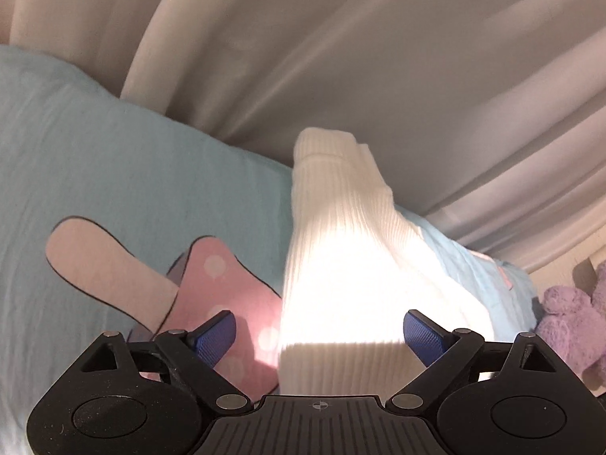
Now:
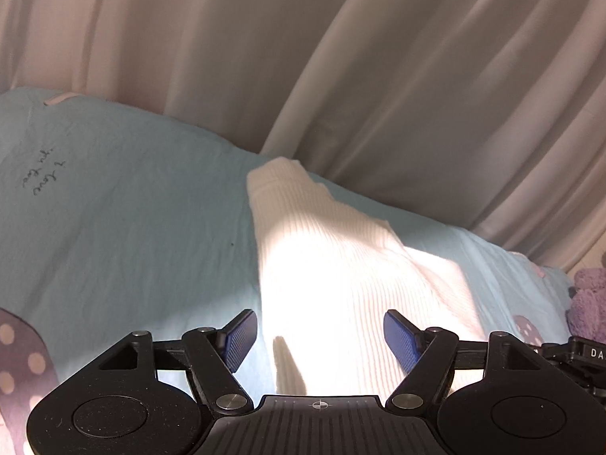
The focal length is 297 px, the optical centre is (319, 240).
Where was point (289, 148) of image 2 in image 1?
[168, 77]
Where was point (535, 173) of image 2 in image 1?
[534, 160]
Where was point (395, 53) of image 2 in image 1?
out of view
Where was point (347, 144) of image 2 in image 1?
[265, 74]
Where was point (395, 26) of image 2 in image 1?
out of view
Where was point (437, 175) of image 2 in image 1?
[403, 137]
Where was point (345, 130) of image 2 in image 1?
[264, 51]
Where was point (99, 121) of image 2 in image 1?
out of view
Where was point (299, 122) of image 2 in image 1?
[183, 35]
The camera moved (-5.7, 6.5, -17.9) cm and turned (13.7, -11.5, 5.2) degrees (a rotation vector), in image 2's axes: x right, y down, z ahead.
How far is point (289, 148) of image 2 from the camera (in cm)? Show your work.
In image 1: (168, 77)
Lens distortion: too large to triangulate
Depth ≈ 46.2 cm
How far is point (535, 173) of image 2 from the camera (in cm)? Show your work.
In image 1: (534, 160)
Lens distortion: too large to triangulate
Depth ≈ 50.6 cm
